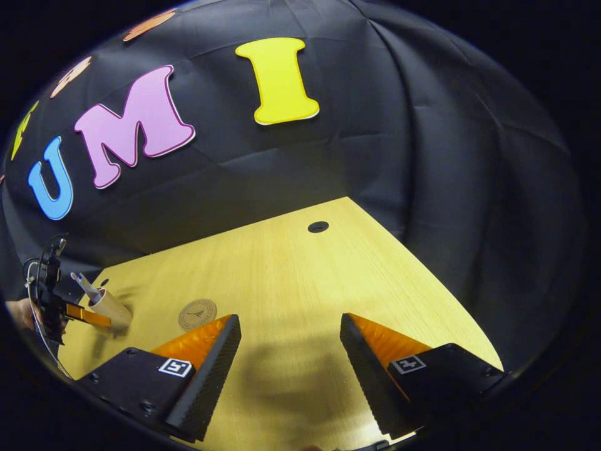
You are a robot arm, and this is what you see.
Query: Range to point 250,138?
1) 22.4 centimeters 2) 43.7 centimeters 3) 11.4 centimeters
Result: 2
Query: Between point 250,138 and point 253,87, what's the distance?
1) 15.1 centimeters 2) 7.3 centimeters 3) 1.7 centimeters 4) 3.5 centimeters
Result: 1
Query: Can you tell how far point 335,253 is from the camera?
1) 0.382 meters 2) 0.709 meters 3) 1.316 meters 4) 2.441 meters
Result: 1
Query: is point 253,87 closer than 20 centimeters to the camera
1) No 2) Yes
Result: 1
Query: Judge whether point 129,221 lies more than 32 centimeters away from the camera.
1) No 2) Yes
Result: 2
